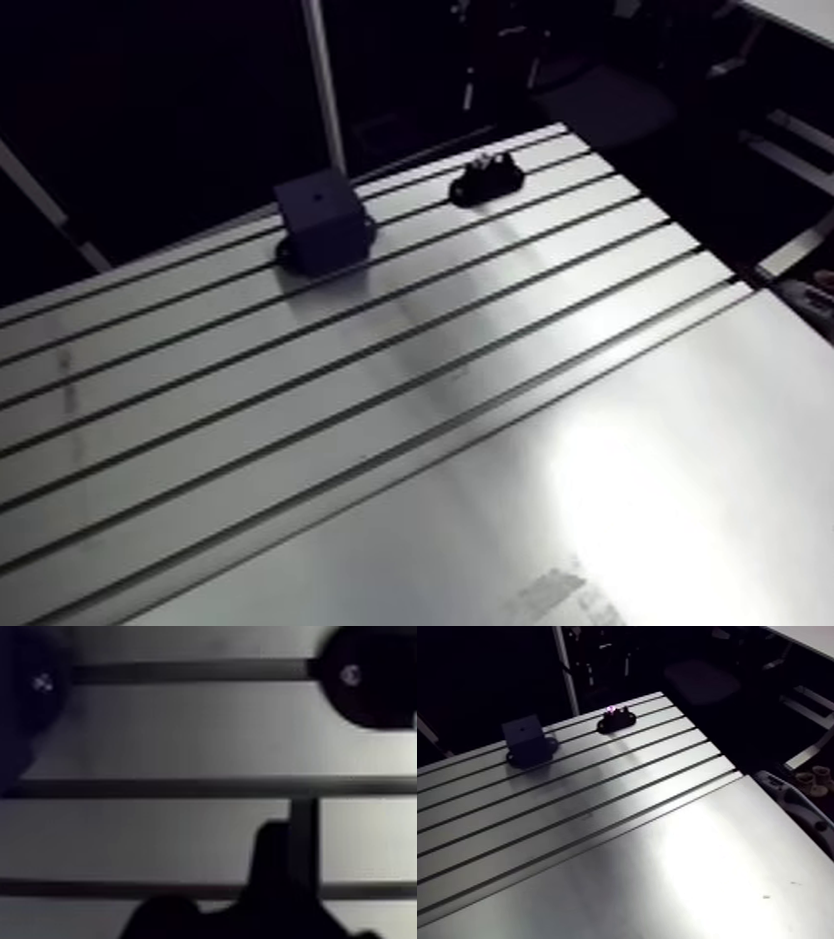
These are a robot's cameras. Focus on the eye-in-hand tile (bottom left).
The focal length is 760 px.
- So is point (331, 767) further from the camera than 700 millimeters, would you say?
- No.
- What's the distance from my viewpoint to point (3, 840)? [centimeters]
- About 34.3 centimeters.
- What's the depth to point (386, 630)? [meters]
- About 0.276 meters.
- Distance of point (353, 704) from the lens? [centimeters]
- About 28.4 centimeters.
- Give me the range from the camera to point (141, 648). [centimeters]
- About 30.0 centimeters.
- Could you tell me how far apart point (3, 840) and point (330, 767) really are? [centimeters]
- About 15.4 centimeters.
